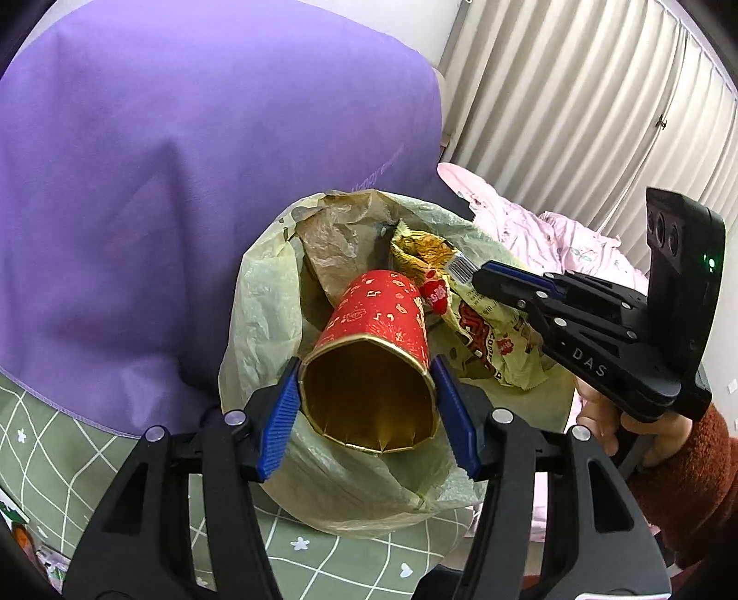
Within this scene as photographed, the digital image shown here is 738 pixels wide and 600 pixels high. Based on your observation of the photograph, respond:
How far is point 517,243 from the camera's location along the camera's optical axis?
1048mm

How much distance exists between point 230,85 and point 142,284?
0.503ft

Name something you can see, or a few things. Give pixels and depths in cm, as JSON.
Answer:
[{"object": "red paper cup", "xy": [376, 333], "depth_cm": 10.6}, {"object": "open yellow-green trash bag", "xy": [262, 314], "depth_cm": 12.6}]

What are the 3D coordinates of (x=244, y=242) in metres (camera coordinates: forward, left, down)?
(0.193, 0.088, -0.040)

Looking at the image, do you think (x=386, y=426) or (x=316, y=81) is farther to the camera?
(x=316, y=81)

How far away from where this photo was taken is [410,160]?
0.634 m

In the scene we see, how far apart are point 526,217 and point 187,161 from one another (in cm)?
147.6

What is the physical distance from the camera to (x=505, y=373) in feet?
0.542

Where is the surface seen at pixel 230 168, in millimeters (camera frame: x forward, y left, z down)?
(162, 91, -86)

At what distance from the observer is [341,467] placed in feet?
0.375

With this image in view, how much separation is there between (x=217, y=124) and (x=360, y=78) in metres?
0.239

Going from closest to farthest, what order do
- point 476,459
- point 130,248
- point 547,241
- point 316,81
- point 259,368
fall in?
point 476,459 → point 259,368 → point 130,248 → point 316,81 → point 547,241

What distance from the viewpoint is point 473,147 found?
151.9 centimetres

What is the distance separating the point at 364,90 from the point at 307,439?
15.24 inches

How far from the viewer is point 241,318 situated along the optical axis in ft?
0.409

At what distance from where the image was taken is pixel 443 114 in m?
1.456

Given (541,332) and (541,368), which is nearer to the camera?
(541,332)

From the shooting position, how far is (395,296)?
0.141 m
